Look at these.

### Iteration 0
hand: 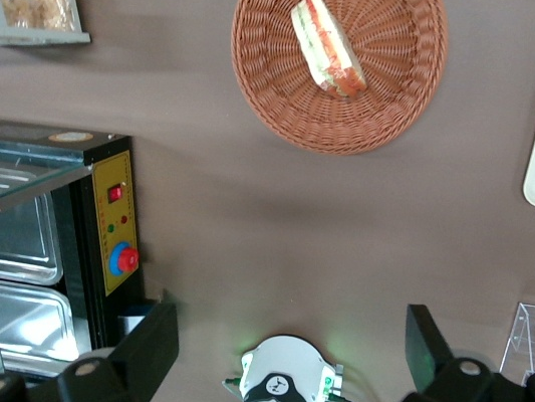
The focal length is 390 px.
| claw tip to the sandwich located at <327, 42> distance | 39.0 cm |

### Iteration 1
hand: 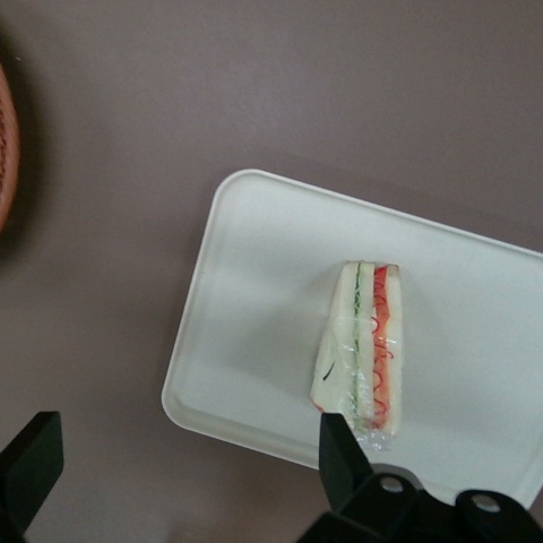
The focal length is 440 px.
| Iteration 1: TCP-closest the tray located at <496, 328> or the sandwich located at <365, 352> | The sandwich |
